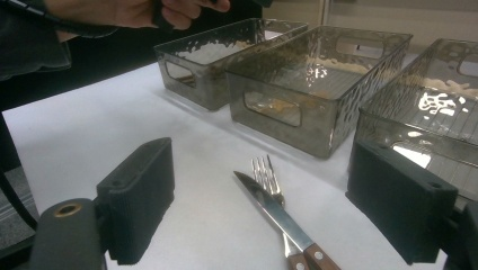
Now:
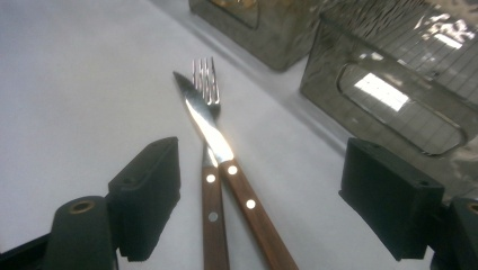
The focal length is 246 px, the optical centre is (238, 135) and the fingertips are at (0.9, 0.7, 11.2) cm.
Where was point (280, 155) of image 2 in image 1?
[355, 235]
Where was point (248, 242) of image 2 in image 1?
out of view
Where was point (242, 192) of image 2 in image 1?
out of view
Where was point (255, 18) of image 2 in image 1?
[298, 119]
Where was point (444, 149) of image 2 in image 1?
out of view
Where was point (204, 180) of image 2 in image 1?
[294, 269]
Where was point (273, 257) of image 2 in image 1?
out of view
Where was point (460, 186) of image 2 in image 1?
out of view
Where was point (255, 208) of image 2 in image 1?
out of view
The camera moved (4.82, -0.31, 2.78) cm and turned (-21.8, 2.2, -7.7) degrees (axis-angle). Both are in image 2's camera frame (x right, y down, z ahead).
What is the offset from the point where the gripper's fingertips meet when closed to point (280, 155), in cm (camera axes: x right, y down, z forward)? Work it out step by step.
In image 1: (355, 235)
Lens distortion: small
With the camera's turn undone = (355, 235) rotated by (21.8, -2.2, 7.7) degrees = (328, 148)
Shift in x = 328 - 280 = 48 px
Pixels from centre = 328 - 238 = 90 px
Depth = (focal length × move right - pixels from centre × move ahead) / shift = (246 × 4.82 - 90 × 2.78) / 48 = (1185.72 - 250.2) / 48 = 935.52 / 48 = 19.5 cm
Right of the camera = (x - centre x) × depth / focal length = (280 - 238) × 19.5 / 246 = 3.3 cm
Down from the camera = (y - centre y) × depth / focal length = (155 - 135) × 19.5 / 246 = 1.6 cm
From the fingertips = (right, down, depth) - fingertips = (3.3, 1.6, 19.5) - (0.9, 0.7, 11.2) = (2.4, 0.9, 8.3) cm
Between the fingers? no
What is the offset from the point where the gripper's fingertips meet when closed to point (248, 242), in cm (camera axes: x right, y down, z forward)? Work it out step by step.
In image 1: out of view, so can't triangulate
Depth ≈ 16.1 cm
Right of the camera = (x - centre x) × depth / focal length = (248 - 238) × 16.1 / 246 = 0.7 cm
Down from the camera = (y - centre y) × depth / focal length = (242 - 135) × 16.1 / 246 = 7.0 cm
From the fingertips = (right, down, depth) - fingertips = (0.7, 7.0, 16.1) - (0.9, 0.7, 11.2) = (-0.2, 6.3, 4.9) cm
Between the fingers? no
